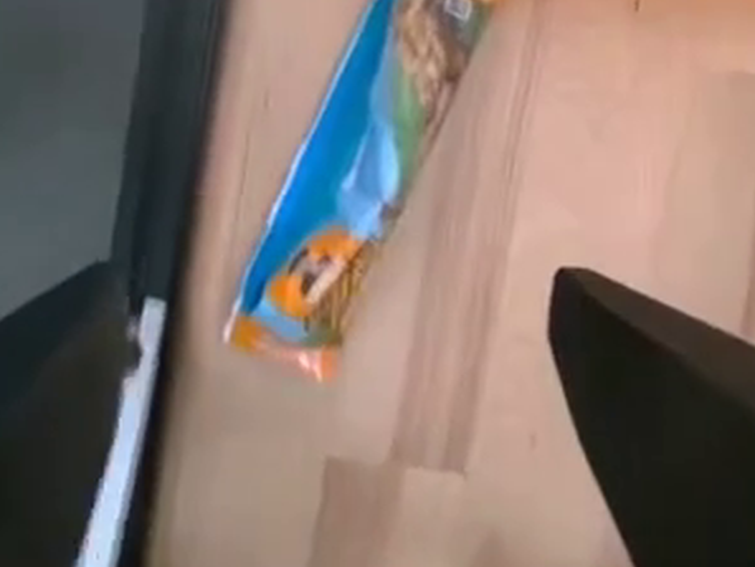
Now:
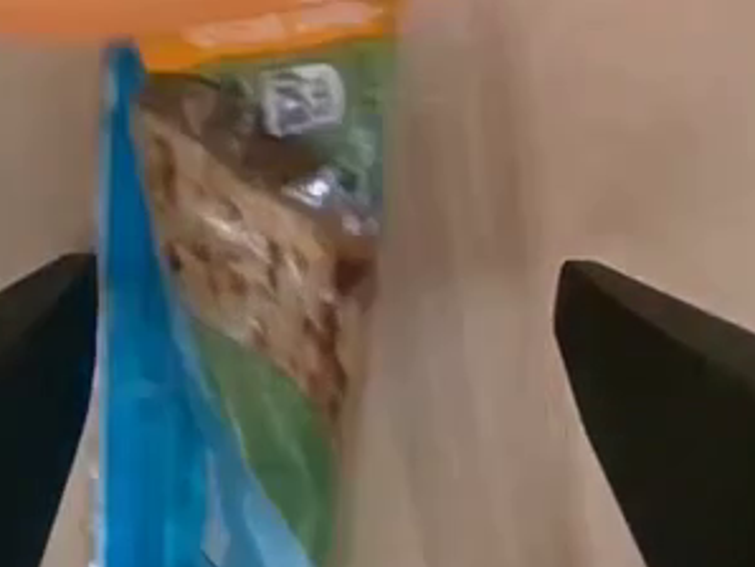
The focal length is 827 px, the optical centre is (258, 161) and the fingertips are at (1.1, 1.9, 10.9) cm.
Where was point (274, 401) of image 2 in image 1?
[409, 99]
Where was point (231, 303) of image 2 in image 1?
[409, 58]
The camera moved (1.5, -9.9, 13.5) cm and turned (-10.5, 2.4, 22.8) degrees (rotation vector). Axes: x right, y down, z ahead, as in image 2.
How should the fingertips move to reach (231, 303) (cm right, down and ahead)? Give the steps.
Same point in image 1: (409, 58)
Lens distortion: small
Without the rotation = (409, 58) rotated by (10.5, -2.4, -22.8) degrees = (296, -143)
Disparity in y = -143 - 303 = -446 px
Pixels from centre = -143 - 161 = -304 px
Depth = (focal length · move down - pixels from centre · move ahead) / disparity = (827 · (-9.9) - (-304) · 13.5) / (-446) = (-8187.3 - (-4104)) / (-446) = -4083.3 / (-446) = 9.2 cm
Right of the camera = (x - centre x) · depth / focal length = (231 - 258) · 9.2 / 827 = -0.3 cm
Down from the camera = (y - centre y) · depth / focal length = (303 - 161) · 9.2 / 827 = 1.6 cm
Offset = (right, down, depth) - fingertips = (-0.3, 1.6, 9.2) - (1.1, 1.9, 10.9) = (-1.4, -0.3, -1.7) cm
Between the fingers? yes
